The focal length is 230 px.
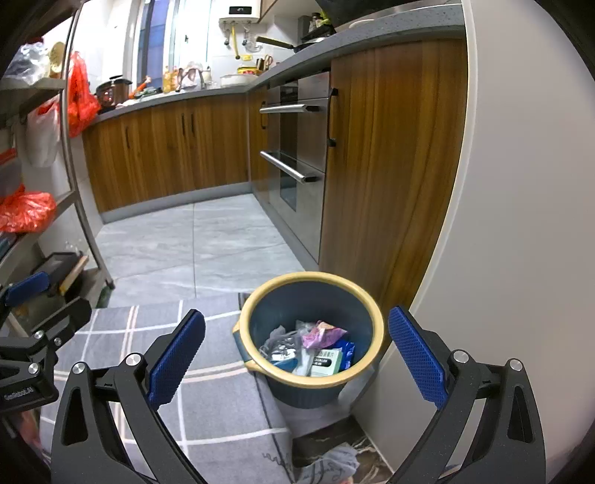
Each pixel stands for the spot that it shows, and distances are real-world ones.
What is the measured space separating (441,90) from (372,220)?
0.299 meters

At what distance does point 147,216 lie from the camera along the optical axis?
134.7cm

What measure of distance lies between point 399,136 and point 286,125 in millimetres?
557

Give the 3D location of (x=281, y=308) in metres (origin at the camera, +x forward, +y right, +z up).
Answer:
(0.505, -0.037, -0.141)

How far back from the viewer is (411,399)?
0.252 m

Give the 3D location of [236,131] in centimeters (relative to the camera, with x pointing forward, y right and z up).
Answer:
(137.3, -41.6, 77.5)

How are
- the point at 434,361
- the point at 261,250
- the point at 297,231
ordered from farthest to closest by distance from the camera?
1. the point at 261,250
2. the point at 297,231
3. the point at 434,361

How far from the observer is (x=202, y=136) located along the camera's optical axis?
1298 millimetres

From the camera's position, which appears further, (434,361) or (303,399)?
(303,399)

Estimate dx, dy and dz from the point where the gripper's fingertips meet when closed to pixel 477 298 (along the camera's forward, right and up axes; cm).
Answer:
(2.9, 16.4, -1.2)

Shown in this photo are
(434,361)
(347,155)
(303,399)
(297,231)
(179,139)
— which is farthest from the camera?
(179,139)

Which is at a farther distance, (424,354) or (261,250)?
(261,250)

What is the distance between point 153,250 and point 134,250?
0.442ft

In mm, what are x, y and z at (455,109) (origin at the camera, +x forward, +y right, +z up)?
(215, 215, 186)

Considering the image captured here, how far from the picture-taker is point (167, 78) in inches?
52.67

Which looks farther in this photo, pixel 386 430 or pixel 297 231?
pixel 297 231

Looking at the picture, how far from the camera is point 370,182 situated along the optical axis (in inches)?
17.29

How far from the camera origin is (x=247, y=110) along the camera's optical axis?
1.319 meters

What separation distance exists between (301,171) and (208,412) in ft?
2.333

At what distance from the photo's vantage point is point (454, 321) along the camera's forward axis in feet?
0.612

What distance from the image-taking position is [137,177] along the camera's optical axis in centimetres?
123.2

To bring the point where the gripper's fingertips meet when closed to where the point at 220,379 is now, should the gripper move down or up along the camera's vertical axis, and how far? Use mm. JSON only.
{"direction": "down", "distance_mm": 180}

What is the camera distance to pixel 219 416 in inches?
10.02

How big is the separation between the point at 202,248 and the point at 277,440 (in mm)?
960

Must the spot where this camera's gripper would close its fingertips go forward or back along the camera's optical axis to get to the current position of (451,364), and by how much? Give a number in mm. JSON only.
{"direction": "back", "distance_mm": 70}

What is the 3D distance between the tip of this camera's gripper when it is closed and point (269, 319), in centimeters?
38.2

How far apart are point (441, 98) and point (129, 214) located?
1.812 m
